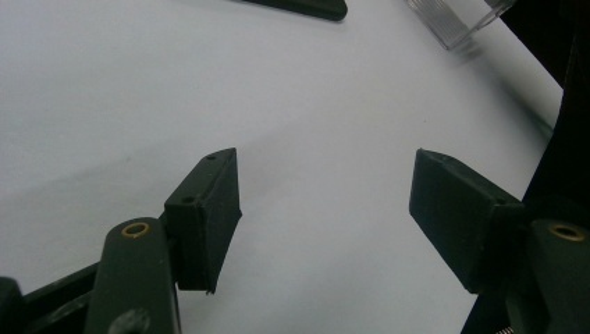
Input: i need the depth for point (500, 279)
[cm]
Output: About 7.5 cm.
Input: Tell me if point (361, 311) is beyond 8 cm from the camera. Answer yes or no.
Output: yes
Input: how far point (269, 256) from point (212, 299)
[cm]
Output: Around 3.3 cm.
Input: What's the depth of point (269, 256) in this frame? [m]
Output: I'd say 0.152 m.
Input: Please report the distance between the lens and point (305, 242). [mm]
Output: It's 164 mm away.
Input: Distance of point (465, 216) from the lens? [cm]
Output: That's 8.0 cm.
